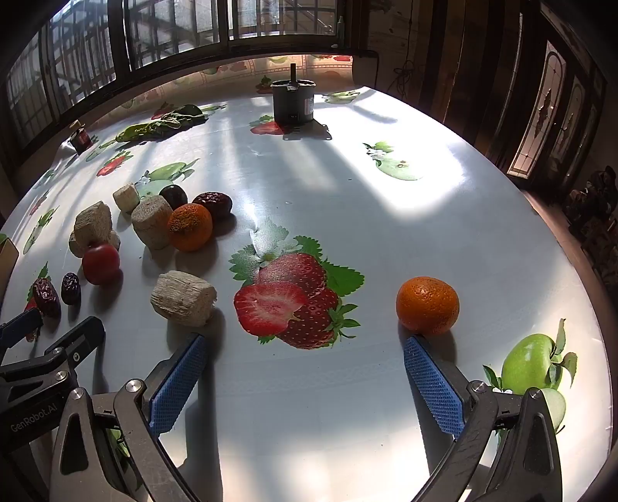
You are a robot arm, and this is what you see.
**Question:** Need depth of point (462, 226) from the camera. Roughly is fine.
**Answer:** approx. 15 centimeters

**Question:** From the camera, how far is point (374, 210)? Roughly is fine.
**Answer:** approx. 17 centimeters

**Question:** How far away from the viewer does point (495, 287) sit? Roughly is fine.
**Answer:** approx. 12 centimeters

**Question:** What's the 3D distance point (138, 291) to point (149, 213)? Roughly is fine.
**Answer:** approx. 5 centimeters

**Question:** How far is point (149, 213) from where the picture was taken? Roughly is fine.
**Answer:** approx. 13 centimeters

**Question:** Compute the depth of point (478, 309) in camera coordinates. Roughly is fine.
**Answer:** approx. 12 centimeters

